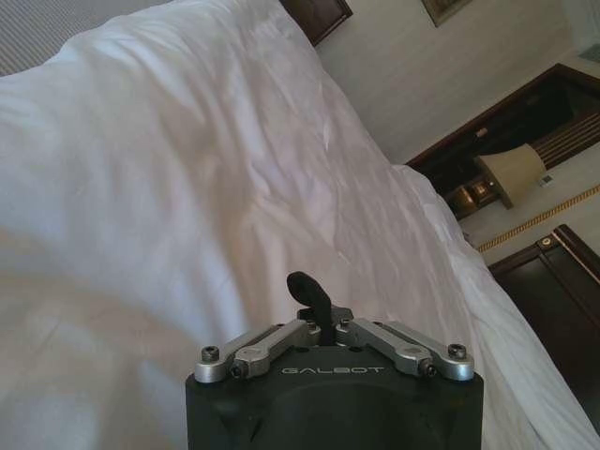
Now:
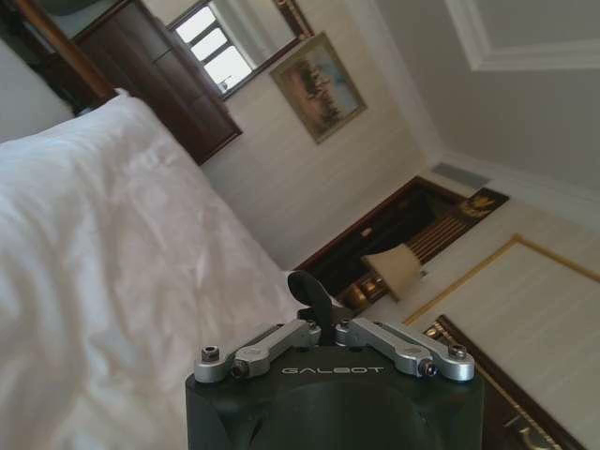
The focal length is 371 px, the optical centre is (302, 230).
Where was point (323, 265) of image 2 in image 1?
[428, 167]
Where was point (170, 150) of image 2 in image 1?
[286, 23]
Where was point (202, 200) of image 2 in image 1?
[319, 76]
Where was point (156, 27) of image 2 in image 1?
out of view
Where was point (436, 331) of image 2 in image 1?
[552, 241]
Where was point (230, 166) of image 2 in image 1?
[336, 55]
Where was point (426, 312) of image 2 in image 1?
[542, 221]
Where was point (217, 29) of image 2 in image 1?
out of view
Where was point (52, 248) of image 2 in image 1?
[215, 83]
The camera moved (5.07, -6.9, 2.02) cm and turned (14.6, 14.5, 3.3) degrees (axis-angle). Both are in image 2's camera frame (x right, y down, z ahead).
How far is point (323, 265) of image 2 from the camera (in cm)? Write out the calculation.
In image 1: (428, 167)
Lens distortion: small
Without the rotation = (428, 167) rotated by (-14.6, -14.5, -3.3) degrees = (327, 259)
Disparity in y = 259 − 265 = -6 px, too small to triangulate
Depth by eye ≈ 395.8 cm
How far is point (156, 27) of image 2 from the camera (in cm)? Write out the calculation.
In image 1: out of view, so can't triangulate
Depth by eye ≈ 250.9 cm
